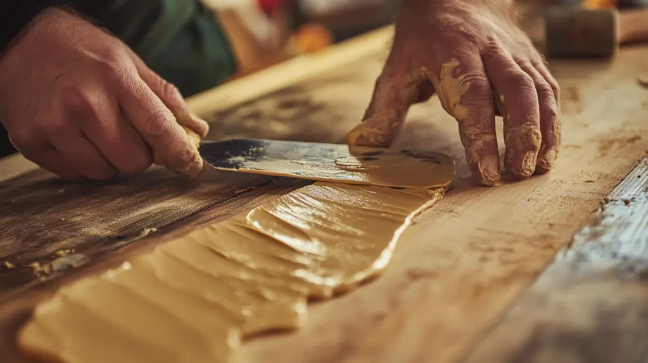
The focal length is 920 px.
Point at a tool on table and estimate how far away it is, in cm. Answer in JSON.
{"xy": [332, 162], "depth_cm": 57.7}
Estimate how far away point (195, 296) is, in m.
0.448
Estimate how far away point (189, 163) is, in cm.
57.5
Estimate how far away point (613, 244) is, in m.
0.472
